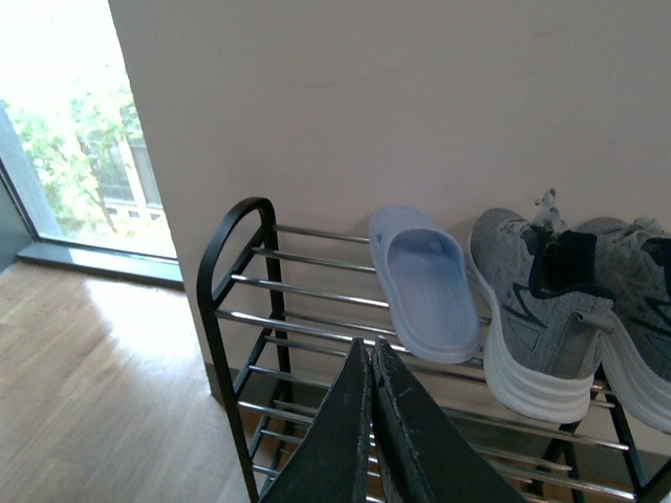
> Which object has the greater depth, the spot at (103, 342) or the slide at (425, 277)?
The spot at (103, 342).
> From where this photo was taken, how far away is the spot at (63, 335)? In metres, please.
1.157 metres.
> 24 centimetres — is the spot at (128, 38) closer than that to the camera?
No.
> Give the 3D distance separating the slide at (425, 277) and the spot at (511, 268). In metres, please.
0.104 metres.
